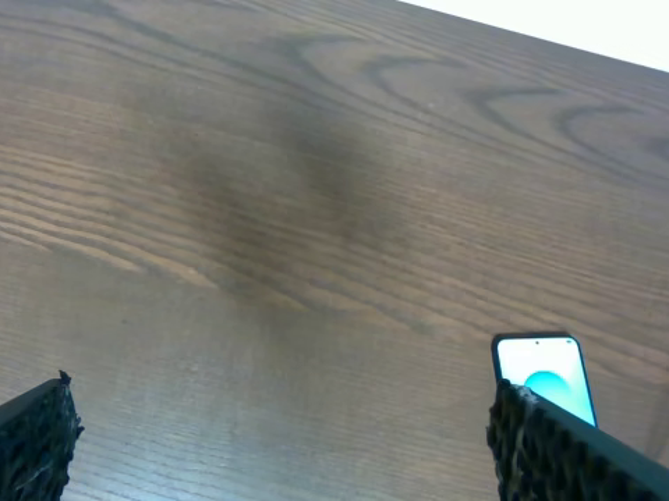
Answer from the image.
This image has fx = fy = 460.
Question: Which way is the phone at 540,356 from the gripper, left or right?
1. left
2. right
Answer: 2

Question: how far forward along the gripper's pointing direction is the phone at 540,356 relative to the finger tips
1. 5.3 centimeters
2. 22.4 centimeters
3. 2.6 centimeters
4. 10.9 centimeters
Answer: 2

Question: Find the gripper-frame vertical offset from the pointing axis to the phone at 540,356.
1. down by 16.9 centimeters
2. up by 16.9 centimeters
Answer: 1

